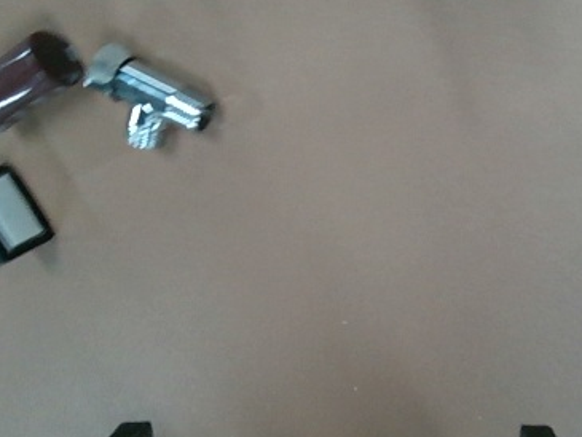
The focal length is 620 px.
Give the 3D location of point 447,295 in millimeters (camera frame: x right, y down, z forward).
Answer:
(77, 38, 298)

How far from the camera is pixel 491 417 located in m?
0.31

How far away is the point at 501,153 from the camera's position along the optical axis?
262 millimetres

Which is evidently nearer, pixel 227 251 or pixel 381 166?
pixel 381 166

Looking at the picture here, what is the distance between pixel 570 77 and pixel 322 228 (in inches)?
5.36

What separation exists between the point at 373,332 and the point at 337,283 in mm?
33

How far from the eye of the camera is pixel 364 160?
289mm

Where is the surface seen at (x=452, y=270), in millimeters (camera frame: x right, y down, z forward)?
(78, 25, 292)

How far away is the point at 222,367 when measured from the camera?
374 mm

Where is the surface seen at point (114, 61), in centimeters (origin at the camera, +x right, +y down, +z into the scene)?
(-8.1, -7.3, 30.1)

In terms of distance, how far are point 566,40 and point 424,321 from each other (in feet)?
0.49

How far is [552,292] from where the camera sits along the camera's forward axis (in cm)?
27.5

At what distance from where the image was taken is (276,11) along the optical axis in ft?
0.92

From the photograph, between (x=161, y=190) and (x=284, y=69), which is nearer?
(x=284, y=69)

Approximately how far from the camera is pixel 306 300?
0.33 metres

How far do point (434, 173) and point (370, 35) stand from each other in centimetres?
6.7

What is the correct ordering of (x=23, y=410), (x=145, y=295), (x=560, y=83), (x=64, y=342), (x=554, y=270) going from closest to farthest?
(x=560, y=83), (x=554, y=270), (x=145, y=295), (x=64, y=342), (x=23, y=410)

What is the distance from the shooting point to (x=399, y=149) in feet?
0.92

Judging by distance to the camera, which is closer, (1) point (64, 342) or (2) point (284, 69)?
(2) point (284, 69)

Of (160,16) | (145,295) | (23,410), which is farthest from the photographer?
(23,410)

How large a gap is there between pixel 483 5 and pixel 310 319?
0.18 m

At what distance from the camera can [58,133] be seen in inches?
13.98

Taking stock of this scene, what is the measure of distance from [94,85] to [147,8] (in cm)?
4.4
